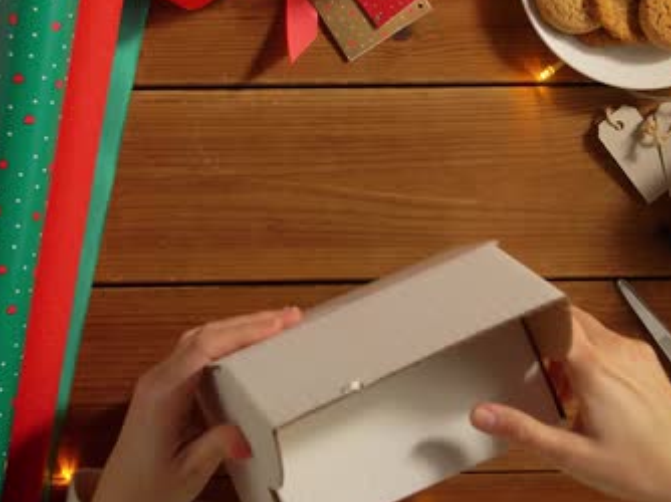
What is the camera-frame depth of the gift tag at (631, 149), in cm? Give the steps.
Edges: (606, 109), (666, 192)
Actual size across the line of sight ≈ 8.7 cm
Size in the image = √((666 − 606)² + (192 − 109)²) = 102 px
Focal length ≈ 980 px
Depth = focal length × actual size ÷ size in the image = 980 × 8.7 ÷ 102 = 83.6 cm
